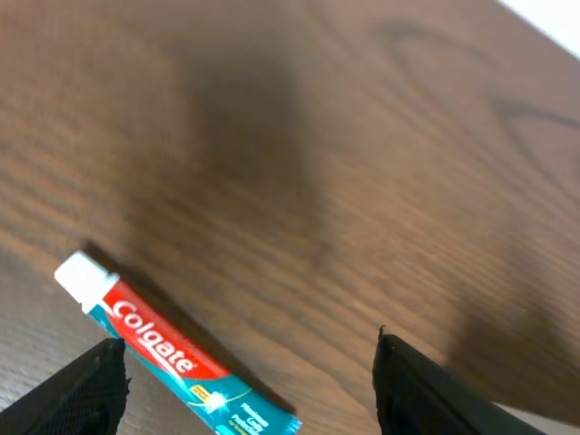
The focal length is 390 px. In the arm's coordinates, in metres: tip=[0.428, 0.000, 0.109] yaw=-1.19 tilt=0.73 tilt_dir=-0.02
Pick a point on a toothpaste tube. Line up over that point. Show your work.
Toothpaste tube: pixel (174, 351)
Spot straight below the gripper: (172, 329)
Error right in the picture ≈ 0.001 m
Error up in the picture ≈ -0.010 m
Picture right, in the arm's axes = (cos(yaw), sin(yaw)) = (cos(-1.19), sin(-1.19)) = (0.372, -0.928)
Picture up, in the arm's axes = (-sin(yaw), cos(yaw)) = (0.928, 0.372)
Move = error right × picture right + error up × picture up = 0.001 × (0.372, -0.928) + (-0.010) × (0.928, 0.372) = (-0.009, -0.005) m
Goal = tip + move = (0.428, 0.000) + (-0.009, -0.005) = (0.419, -0.005) m
Length of the move = √((-0.009)² + (-0.005)²) = 0.010 m
Lined up to begin with (within 0.02 m)? 0.010 < 0.02, so yes
